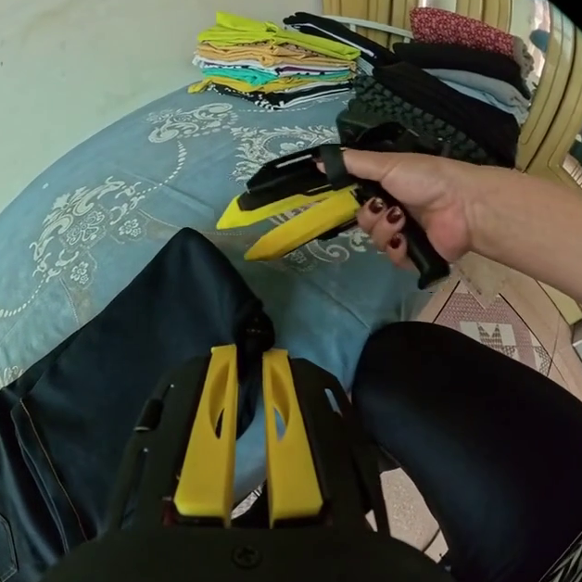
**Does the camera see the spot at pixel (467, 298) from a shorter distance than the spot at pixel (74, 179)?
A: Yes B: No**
B

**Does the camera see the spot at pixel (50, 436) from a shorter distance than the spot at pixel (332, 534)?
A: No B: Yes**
A

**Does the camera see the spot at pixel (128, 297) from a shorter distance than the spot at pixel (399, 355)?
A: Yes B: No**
B

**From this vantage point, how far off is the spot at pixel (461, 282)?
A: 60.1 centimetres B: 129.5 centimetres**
B

